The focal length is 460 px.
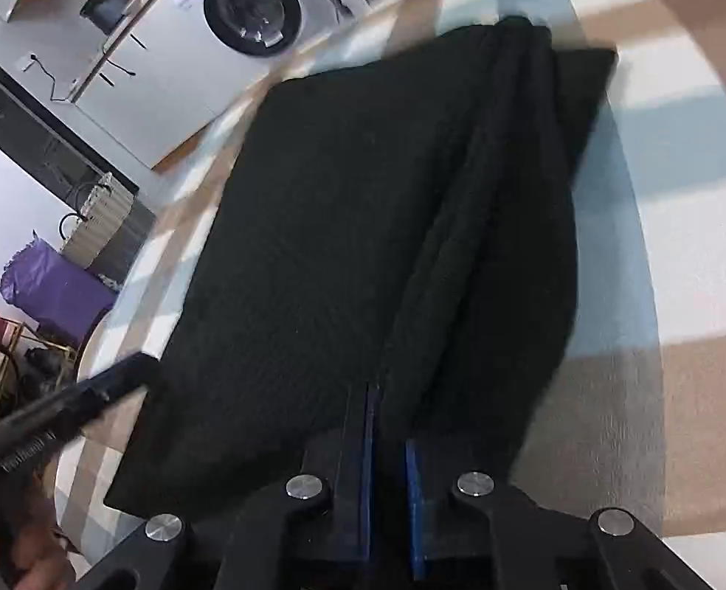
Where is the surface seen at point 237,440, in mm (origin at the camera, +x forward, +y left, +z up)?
(204, 60, -69)

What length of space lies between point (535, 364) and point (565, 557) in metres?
0.092

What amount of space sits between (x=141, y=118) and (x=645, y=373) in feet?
9.962

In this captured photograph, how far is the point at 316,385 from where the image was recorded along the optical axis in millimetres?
194

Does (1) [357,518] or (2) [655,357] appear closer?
(1) [357,518]

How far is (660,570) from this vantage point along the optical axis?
53mm

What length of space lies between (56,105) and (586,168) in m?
3.241

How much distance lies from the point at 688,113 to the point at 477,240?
0.420 ft

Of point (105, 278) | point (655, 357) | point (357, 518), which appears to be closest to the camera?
point (357, 518)

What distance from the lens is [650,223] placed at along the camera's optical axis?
0.501 ft

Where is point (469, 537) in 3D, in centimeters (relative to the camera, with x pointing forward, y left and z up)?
(7.2, -1.9, -4.3)

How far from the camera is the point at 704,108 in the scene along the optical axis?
0.518 ft

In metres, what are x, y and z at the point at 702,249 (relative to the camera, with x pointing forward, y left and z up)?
(0.134, -0.125, 0.016)

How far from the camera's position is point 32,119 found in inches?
88.10

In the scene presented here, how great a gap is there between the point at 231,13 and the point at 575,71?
2088mm

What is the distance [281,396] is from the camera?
203 millimetres

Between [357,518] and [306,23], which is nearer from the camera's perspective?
[357,518]

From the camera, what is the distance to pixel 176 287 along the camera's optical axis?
389mm

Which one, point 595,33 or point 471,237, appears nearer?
point 471,237

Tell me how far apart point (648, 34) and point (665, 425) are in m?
0.232

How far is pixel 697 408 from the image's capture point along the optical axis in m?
0.111

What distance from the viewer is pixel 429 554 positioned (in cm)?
6.9

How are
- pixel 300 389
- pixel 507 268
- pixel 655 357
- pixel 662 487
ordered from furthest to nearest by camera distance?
1. pixel 300 389
2. pixel 507 268
3. pixel 655 357
4. pixel 662 487
